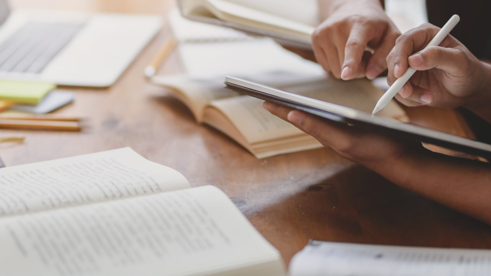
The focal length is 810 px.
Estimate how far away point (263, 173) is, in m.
0.687
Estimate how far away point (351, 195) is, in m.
0.657
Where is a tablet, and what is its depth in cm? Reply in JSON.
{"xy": [375, 123], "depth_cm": 56.8}
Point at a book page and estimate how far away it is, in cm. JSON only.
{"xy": [42, 185], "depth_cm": 60.1}
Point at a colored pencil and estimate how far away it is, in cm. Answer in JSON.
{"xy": [8, 117], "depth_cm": 77.6}
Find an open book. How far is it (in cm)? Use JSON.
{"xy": [259, 119], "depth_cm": 74.8}
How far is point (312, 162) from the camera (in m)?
0.708
